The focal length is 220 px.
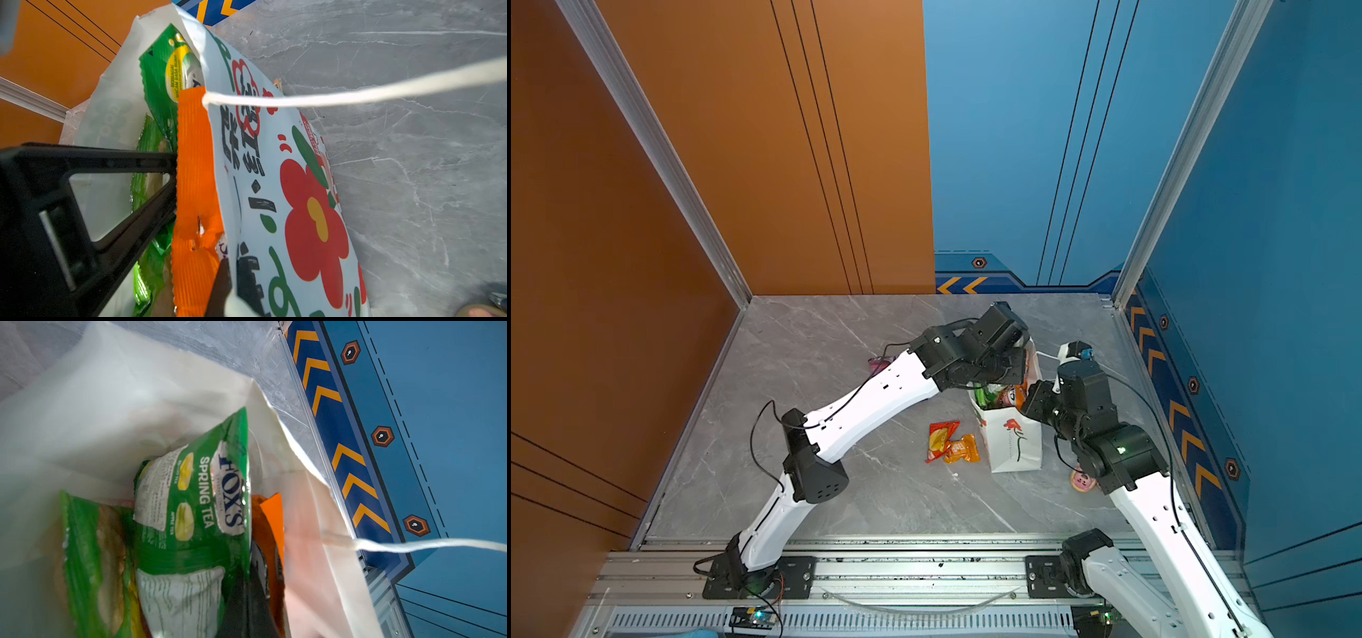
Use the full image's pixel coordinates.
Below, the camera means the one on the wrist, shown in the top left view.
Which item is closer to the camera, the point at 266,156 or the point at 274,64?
the point at 266,156

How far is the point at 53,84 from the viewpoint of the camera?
0.648 metres

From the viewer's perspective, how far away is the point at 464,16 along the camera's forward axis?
1.049 feet

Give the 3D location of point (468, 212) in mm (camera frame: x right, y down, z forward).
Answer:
(234, 54, 266)

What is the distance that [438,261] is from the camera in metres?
0.265

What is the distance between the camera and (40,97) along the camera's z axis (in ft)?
2.239

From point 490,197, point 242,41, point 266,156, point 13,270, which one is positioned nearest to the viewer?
point 13,270

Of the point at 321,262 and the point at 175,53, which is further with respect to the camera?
the point at 321,262

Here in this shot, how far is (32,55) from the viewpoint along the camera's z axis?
1.784ft

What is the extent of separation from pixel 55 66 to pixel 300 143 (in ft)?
2.596

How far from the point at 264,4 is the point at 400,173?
1.391ft

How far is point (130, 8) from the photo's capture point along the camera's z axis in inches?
19.04

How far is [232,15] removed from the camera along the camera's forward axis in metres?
0.518

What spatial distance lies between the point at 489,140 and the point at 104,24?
75.2 cm

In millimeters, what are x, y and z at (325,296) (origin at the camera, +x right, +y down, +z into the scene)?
(45, 82, 149)

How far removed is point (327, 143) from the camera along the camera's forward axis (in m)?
0.344

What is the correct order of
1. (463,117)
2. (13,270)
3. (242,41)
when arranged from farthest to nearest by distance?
(242,41) → (463,117) → (13,270)

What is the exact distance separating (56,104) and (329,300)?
39.52 inches

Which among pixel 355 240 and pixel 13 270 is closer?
pixel 13 270

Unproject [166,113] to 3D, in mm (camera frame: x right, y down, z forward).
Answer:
(-52, -25, 123)

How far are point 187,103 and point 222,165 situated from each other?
0.039 metres

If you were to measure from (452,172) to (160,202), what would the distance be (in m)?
0.327

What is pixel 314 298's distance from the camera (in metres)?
0.138
